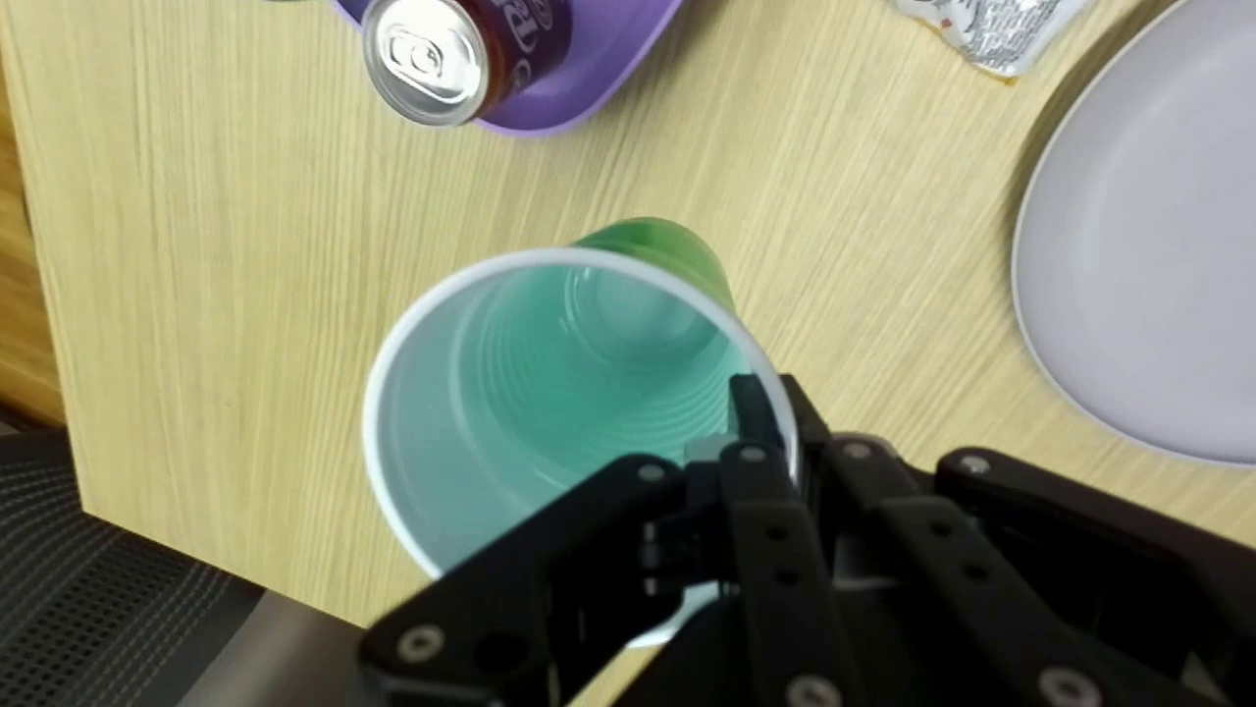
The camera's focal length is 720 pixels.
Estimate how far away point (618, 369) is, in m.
0.254
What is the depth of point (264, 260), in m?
0.492
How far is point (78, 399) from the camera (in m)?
0.616
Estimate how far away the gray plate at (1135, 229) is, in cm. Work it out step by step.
Physical span: about 20.2 cm
Opposite edges: (1133, 41), (1133, 438)
Span in the image = 438 - 41 = 397 px
Depth = focal length * physical span / span in the image = 720 * 20.2 / 397 = 36.6 cm
